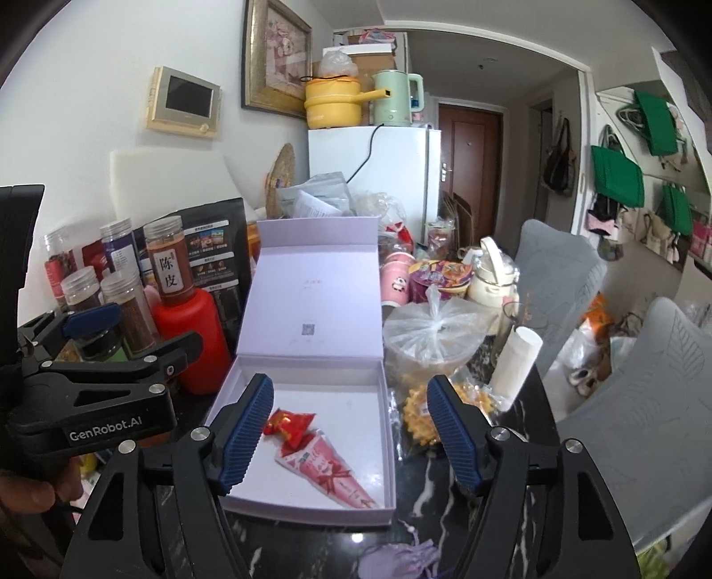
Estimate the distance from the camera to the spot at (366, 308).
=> The spot at (366, 308) sits about 425 millimeters away.
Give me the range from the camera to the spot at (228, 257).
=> Roughly 418 millimeters from the viewpoint.
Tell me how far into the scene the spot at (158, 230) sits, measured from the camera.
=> I'd say 281 millimeters.
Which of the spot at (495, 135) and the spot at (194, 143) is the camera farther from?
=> Probably the spot at (495, 135).
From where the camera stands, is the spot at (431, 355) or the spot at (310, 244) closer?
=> The spot at (431, 355).
